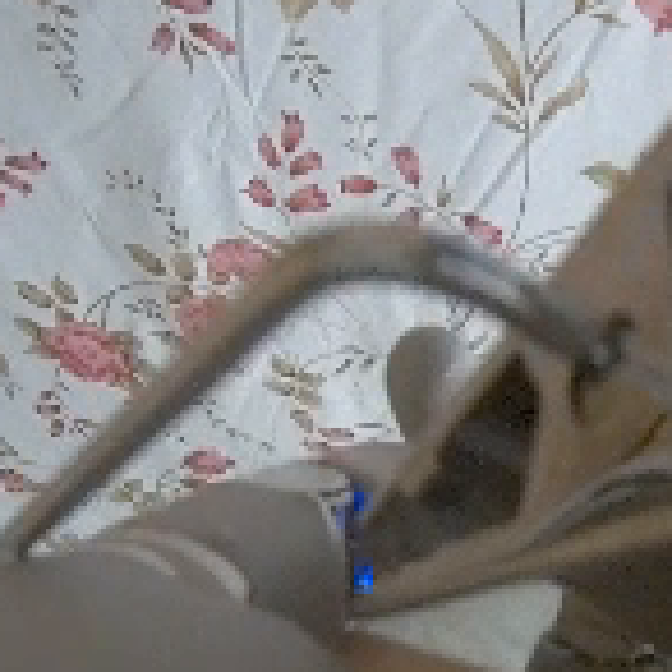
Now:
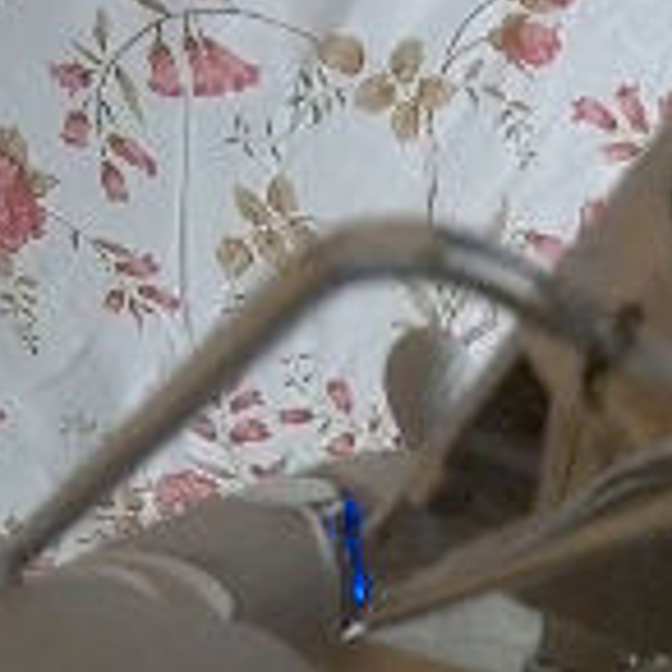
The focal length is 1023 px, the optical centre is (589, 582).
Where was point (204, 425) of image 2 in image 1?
[258, 195]
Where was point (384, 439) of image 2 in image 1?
[454, 216]
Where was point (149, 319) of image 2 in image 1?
[200, 63]
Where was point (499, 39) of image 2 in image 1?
out of view
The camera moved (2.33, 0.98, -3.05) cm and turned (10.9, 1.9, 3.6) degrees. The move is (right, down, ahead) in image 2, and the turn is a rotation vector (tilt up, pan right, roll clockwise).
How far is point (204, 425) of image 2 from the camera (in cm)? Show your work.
Match in image 1: (258, 195)
Lens distortion: small, but non-square pixels can throw off triangulation
Depth: about 67.1 cm
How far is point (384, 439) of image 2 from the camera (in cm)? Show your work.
Match in image 1: (454, 216)
Lens distortion: small, but non-square pixels can throw off triangulation
Depth: about 67.3 cm
